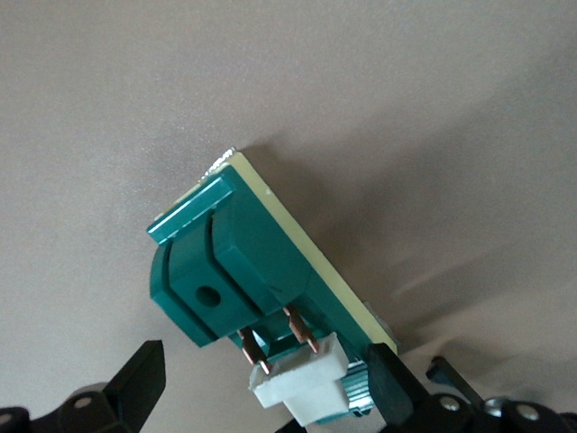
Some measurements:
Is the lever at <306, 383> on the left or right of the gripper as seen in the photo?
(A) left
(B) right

B

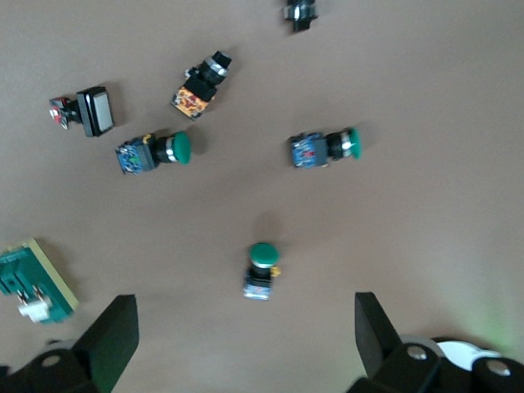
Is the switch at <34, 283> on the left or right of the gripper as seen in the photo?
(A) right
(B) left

B

